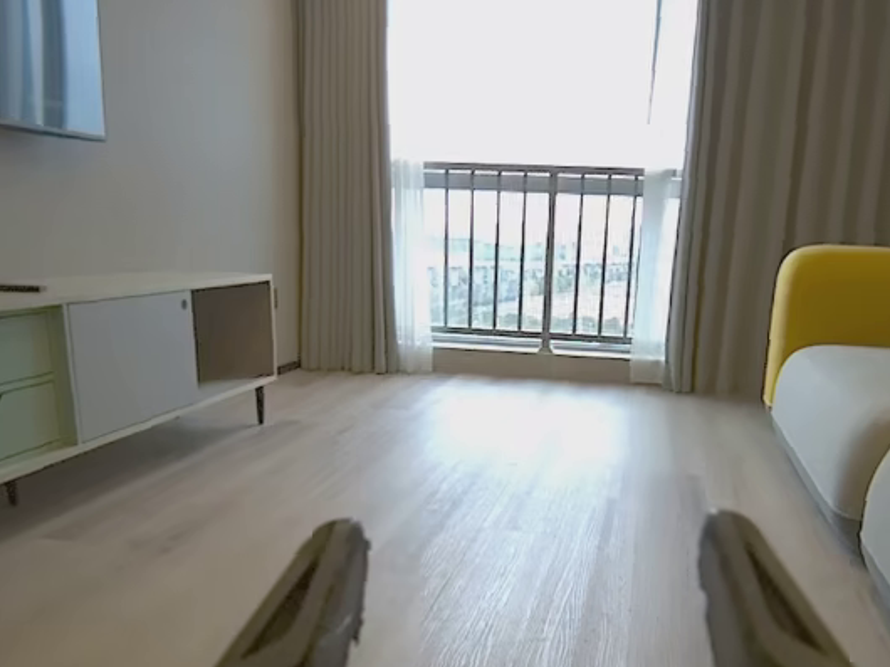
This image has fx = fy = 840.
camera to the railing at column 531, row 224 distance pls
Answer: About 385.8 centimetres
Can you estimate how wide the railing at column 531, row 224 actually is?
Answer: About 91.3 centimetres
